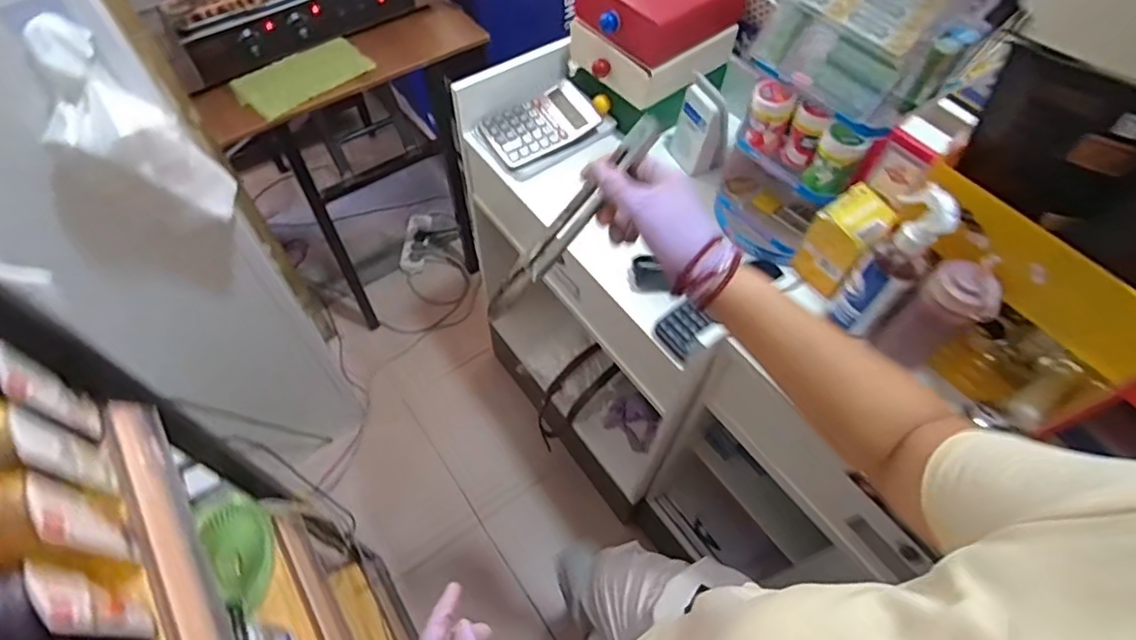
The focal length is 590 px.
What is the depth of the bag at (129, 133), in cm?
71.7
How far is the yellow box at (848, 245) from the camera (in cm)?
71.5
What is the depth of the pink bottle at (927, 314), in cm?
62.4
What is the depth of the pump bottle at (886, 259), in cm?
62.6
